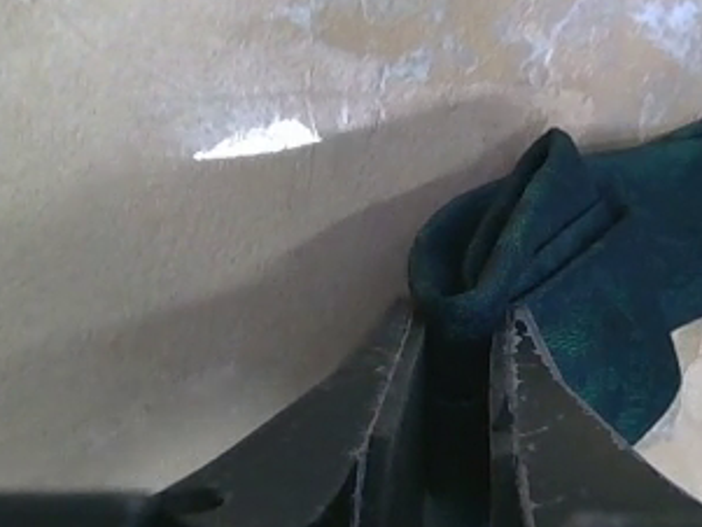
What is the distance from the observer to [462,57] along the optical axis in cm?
17.4

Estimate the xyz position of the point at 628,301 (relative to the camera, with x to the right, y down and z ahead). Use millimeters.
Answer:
(56, 8, 181)

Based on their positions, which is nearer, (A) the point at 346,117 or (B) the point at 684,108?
(A) the point at 346,117

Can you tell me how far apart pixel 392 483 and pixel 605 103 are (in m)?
0.124

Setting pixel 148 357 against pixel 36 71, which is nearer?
pixel 36 71

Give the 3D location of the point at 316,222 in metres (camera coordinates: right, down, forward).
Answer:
(-0.006, -0.008, 0.170)

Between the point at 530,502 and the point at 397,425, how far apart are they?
29 mm

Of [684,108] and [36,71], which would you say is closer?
[36,71]

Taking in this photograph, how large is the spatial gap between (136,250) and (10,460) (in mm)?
38

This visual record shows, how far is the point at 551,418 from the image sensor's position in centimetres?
9.4

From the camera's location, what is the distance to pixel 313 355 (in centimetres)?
17.8

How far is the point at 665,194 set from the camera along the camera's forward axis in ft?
0.647

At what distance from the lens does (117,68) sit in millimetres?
147

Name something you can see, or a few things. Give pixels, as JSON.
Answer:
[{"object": "tie", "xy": [544, 213]}]

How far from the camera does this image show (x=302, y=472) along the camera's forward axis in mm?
83

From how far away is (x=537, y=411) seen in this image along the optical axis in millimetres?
95

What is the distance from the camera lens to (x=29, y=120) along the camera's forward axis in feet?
0.472
